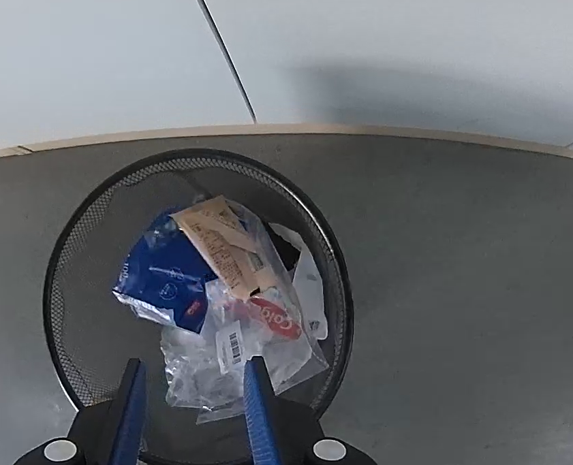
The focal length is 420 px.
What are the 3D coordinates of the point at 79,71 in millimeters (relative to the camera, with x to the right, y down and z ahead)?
(-158, -134, 289)

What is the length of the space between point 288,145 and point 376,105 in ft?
0.49

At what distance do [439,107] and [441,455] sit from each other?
0.44m

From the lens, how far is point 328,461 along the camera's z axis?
7.5 centimetres

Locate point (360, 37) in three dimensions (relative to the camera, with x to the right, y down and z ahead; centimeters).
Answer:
(5.6, -13.5, 26.7)

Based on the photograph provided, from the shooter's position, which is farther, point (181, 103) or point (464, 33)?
point (181, 103)

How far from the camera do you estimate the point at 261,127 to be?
1.567 feet

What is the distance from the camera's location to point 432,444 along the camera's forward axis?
50.0 centimetres

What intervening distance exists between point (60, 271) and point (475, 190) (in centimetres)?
48.9

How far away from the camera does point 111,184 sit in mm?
314

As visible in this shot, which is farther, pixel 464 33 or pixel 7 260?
pixel 7 260

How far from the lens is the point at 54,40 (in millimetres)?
236

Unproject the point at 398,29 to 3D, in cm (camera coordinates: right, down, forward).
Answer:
(8.0, -13.6, 25.3)

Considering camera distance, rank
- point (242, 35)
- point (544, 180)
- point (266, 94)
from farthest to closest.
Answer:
1. point (544, 180)
2. point (266, 94)
3. point (242, 35)

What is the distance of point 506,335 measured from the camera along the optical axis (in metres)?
0.50

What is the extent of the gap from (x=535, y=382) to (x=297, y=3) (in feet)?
1.82

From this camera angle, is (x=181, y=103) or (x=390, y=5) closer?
(x=390, y=5)

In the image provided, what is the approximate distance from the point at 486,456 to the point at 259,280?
44.0 centimetres

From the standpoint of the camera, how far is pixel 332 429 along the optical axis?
507mm

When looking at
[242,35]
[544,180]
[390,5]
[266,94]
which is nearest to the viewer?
[390,5]

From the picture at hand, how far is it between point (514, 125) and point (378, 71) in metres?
0.20

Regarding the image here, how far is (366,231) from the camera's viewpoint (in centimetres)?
51.2

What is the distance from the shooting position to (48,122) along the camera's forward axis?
390 millimetres
